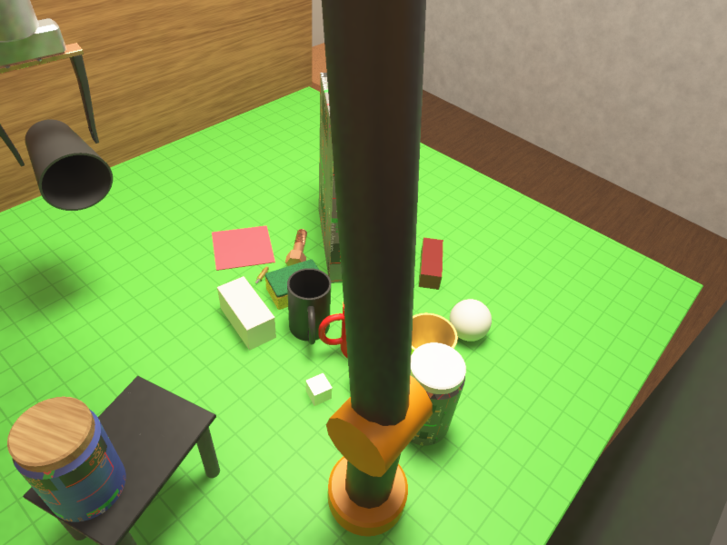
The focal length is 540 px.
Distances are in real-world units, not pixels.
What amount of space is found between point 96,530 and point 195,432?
0.126 metres

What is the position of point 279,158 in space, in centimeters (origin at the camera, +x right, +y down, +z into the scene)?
(-18.9, -25.7, 120.5)

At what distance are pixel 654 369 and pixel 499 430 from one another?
157.3 cm

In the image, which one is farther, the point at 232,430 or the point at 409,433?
the point at 232,430

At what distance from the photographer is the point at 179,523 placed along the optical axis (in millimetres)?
639

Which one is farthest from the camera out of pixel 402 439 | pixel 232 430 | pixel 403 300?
pixel 232 430

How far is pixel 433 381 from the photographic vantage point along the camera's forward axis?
2.100 ft

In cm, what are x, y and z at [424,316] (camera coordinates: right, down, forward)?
(8.8, 6.3, 76.6)

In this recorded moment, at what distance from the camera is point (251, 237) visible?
1.007 meters

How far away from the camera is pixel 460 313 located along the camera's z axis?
83.2 centimetres

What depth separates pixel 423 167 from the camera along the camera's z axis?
4.002 ft

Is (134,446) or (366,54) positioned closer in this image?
(366,54)

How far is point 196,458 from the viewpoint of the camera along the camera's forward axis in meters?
0.697

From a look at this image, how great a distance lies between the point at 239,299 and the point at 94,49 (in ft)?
1.867

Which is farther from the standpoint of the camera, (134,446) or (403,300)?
(134,446)

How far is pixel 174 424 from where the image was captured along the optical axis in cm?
59.4

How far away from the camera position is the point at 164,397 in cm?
61.7

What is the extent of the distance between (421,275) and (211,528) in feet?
1.649

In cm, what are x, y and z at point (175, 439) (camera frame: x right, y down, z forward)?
(-20.4, 18.1, 58.2)

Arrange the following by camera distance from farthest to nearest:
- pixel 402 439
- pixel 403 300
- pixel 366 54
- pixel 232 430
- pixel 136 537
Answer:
pixel 232 430
pixel 136 537
pixel 402 439
pixel 403 300
pixel 366 54

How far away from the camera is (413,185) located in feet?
1.151

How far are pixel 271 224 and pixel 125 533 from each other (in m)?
0.630

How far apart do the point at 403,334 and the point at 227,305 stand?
465 mm
